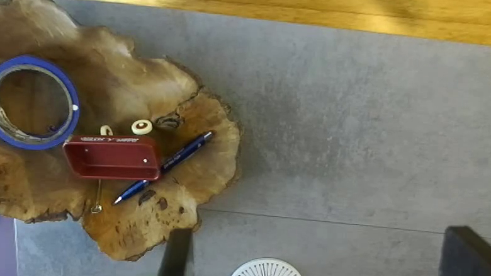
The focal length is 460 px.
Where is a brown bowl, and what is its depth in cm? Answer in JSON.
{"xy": [12, 177], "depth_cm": 50.6}
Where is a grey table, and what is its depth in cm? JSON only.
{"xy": [359, 123], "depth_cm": 53.3}
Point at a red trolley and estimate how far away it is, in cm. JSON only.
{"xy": [113, 158], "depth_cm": 48.8}
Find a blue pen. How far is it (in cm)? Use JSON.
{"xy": [192, 147], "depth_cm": 49.7}
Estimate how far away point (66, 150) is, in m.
0.491
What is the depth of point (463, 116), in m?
0.528
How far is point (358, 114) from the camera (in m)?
0.530
